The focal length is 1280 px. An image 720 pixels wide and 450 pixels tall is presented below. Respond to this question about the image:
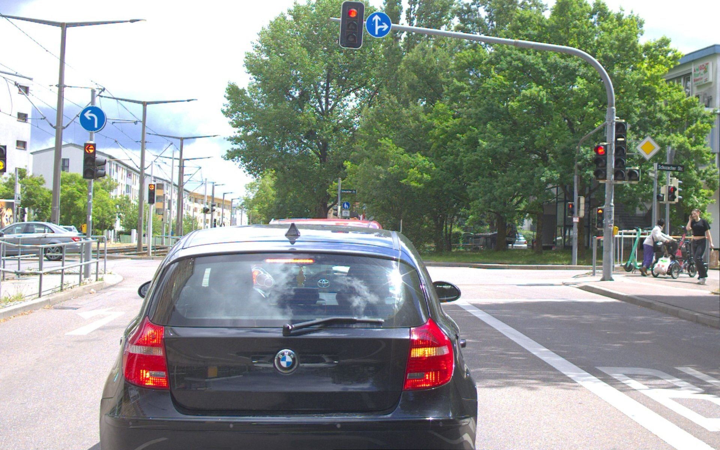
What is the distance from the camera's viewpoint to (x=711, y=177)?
56.8 meters

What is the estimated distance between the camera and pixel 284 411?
524 cm

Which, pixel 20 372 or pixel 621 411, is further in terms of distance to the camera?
pixel 20 372

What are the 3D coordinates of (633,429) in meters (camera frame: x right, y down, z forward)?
(1.97, 1.49, 9.20)

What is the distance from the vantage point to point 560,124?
2461 inches

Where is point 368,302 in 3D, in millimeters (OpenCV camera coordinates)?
(49, 373, 5871)

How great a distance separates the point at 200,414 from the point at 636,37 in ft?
174

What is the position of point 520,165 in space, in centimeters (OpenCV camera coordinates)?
(824, -278, 6510)

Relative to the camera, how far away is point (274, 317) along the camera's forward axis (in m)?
5.88

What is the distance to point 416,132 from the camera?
7161cm

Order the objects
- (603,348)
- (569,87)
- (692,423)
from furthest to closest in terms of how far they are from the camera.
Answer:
(569,87), (603,348), (692,423)

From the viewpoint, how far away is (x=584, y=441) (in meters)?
8.73

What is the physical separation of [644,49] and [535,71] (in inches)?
199

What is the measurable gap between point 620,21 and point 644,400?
5405cm

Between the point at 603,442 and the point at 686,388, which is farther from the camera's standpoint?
the point at 686,388

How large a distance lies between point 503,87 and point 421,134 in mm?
12121

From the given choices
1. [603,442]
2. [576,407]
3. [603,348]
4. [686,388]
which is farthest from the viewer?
[603,348]

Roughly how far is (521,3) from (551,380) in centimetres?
5918

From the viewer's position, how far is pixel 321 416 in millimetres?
5313

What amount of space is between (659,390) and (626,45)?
47055 millimetres

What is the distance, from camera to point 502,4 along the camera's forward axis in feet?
233

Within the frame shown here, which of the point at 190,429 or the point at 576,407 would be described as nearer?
the point at 190,429

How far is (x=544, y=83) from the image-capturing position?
56.4 metres
